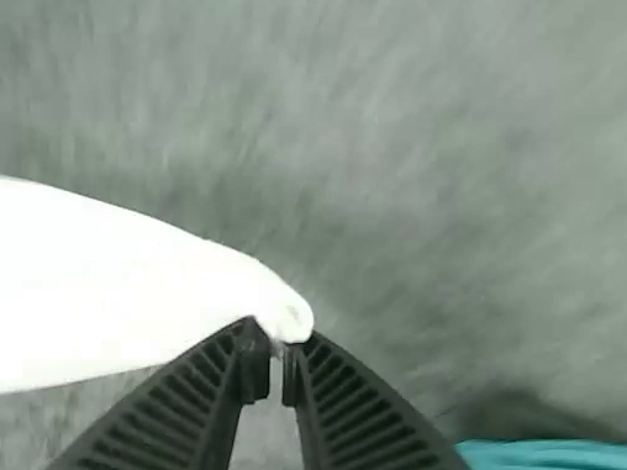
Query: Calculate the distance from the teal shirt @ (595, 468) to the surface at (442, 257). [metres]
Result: Approx. 0.104 m.
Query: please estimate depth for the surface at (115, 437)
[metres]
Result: Approx. 0.089 m.
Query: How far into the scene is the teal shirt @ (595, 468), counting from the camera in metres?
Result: Approx. 0.223 m.
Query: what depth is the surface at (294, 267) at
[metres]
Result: Approx. 0.235 m.
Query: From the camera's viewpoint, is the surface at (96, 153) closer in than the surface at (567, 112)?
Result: Yes.
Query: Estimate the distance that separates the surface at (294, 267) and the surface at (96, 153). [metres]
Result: Approx. 0.092 m.
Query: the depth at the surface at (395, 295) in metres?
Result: Approx. 0.244 m.
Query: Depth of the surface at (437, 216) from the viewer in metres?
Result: Approx. 0.254 m.
